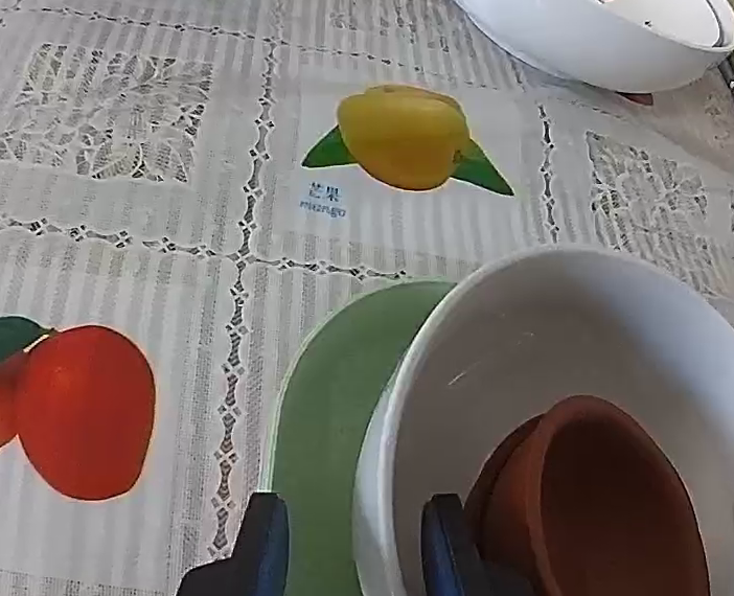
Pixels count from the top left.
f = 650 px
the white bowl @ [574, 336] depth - 0.155 m
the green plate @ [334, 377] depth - 0.148 m
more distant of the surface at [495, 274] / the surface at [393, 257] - the surface at [393, 257]
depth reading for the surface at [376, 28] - 0.296 m
